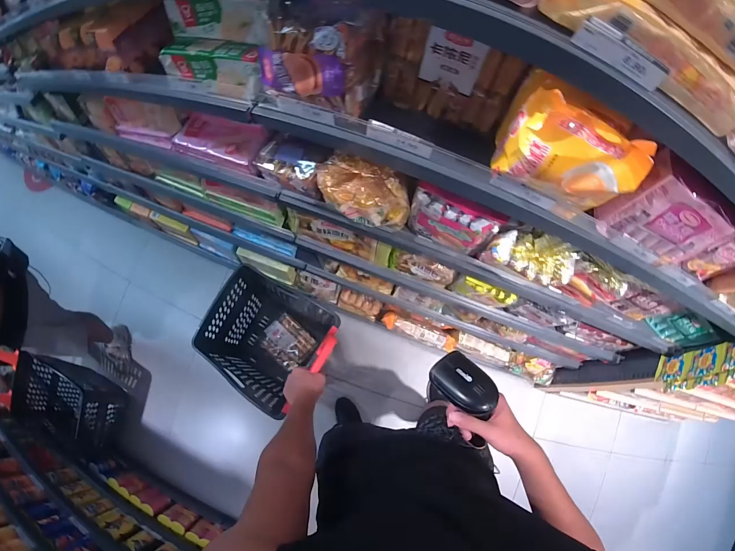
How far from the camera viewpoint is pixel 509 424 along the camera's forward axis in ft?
1.42

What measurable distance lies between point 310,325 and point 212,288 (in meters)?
0.60

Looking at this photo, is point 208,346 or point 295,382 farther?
point 208,346

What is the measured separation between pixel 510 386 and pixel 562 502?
1.30 metres

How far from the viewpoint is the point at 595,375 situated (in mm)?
1158

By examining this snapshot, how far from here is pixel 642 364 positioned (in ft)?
2.91

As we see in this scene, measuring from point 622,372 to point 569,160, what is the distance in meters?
1.07

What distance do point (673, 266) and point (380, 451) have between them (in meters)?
0.67

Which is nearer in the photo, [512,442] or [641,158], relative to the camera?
[641,158]

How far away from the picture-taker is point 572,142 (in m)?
0.32

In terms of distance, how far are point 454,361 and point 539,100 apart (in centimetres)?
35.2

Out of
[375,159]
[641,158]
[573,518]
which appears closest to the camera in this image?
[641,158]

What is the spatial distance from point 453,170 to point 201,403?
5.653 ft

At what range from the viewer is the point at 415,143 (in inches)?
18.93

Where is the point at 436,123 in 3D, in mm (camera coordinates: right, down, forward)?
(109, -254, 539)

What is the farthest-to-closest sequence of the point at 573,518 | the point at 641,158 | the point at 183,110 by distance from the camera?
1. the point at 183,110
2. the point at 573,518
3. the point at 641,158

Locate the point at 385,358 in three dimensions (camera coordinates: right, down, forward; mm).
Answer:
(80, 376, 1579)

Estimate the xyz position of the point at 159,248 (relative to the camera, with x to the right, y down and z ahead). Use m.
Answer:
(-1.165, -0.152, 1.702)

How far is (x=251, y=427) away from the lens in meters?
1.76

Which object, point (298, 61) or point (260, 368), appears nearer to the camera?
point (298, 61)

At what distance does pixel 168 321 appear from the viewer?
163.2 cm

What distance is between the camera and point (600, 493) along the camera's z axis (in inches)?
56.59

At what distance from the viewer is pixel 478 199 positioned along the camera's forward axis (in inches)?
21.55
